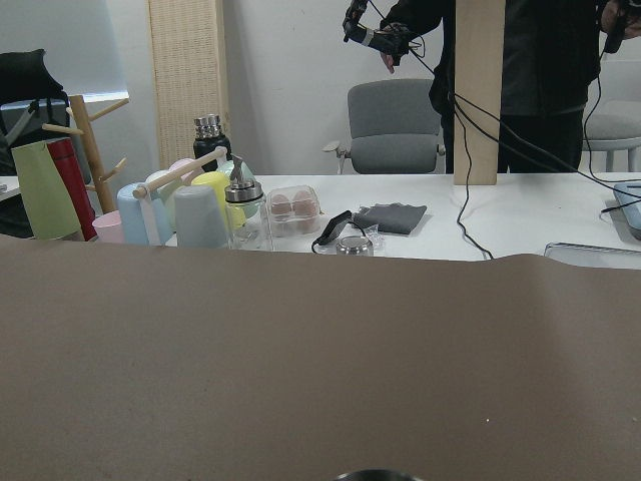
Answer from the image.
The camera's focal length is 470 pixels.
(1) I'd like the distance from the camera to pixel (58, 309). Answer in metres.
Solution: About 0.500 m from the camera.
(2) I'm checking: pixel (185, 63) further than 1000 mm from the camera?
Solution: Yep
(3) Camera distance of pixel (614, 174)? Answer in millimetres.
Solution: Its depth is about 1039 mm.
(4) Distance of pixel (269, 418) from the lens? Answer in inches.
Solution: Looks like 12.8 in.
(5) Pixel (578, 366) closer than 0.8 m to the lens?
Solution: Yep
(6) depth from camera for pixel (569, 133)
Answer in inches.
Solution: Depth: 50.4 in.
